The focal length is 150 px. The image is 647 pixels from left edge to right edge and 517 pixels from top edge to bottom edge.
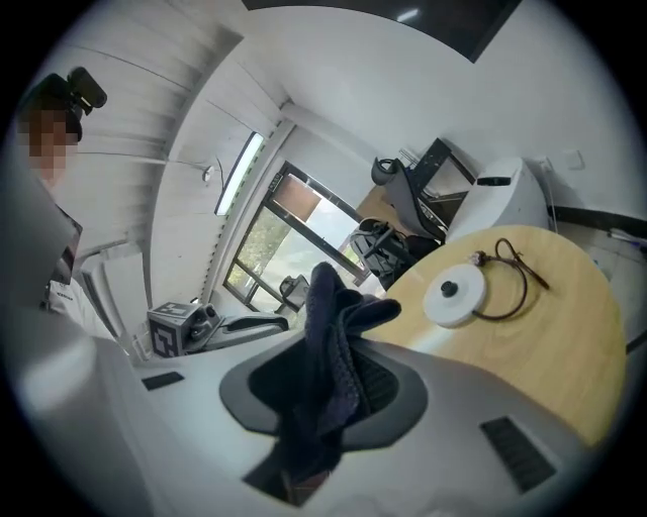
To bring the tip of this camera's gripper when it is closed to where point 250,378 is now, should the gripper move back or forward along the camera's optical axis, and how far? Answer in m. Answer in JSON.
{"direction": "back", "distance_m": 0.058}

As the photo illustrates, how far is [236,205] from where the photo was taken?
2.58 meters

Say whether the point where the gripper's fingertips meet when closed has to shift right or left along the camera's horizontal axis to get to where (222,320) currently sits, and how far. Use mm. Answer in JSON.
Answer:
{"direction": "left", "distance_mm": 144}

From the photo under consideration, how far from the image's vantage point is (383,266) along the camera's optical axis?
98.5 centimetres

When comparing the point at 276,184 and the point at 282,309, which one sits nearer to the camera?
the point at 276,184

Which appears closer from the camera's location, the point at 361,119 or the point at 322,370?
the point at 322,370

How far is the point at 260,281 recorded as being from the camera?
3418mm

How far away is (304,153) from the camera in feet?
7.34

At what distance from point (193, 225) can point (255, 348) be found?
2.92m

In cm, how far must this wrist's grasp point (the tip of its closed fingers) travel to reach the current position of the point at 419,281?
39.9

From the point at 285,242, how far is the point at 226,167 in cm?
172.0

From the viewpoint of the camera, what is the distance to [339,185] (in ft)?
7.47

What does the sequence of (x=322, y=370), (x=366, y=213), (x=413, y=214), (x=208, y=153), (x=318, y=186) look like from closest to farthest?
(x=322, y=370) → (x=413, y=214) → (x=208, y=153) → (x=366, y=213) → (x=318, y=186)

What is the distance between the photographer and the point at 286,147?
2268 millimetres

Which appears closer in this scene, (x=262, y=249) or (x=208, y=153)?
(x=208, y=153)

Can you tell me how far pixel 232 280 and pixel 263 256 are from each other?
1.29 metres

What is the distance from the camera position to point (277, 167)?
8.186ft

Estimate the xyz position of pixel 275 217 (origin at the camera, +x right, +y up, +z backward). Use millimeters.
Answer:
(-996, 762, -2916)

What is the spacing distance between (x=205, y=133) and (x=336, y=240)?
2.55m

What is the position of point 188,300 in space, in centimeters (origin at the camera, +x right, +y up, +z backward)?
(-348.5, -114.8, -302.6)

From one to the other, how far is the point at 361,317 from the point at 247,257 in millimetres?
3716

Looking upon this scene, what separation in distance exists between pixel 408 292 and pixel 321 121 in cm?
242.4

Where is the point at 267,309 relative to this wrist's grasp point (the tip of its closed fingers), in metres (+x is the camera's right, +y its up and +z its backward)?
(-1.476, -1.335, -3.536)

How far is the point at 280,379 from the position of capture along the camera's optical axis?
67 millimetres

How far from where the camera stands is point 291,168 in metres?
2.58

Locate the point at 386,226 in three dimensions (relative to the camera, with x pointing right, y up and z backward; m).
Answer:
(0.406, 0.191, -0.955)

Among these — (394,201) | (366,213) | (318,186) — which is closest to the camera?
(394,201)
